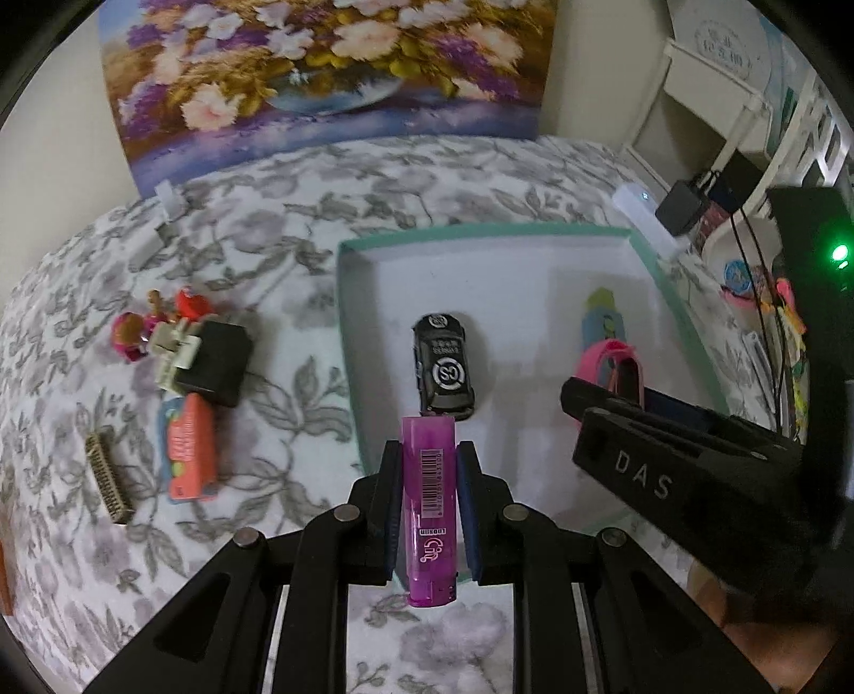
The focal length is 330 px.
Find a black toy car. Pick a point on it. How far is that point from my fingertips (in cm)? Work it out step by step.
Where the fingertips would meet: pixel (424, 451), depth ~ 13.1 cm
Black toy car: pixel (446, 391), depth ~ 18.1 cm
Ahead = object depth - fingertip depth = 18.1 - 13.1 = 5.0 cm
Right of the fingertips ~ 1.2 cm
Down from the fingertips ~ -2.1 cm
Straight-line distance = sqrt(ahead**2 + right**2 + down**2) = sqrt(5.0**2 + 1.2**2 + (-2.1)**2) = 5.6 cm
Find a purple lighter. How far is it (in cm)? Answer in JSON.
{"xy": [428, 437], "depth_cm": 11.5}
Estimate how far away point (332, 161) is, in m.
0.320
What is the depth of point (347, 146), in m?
0.337
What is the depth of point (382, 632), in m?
0.147
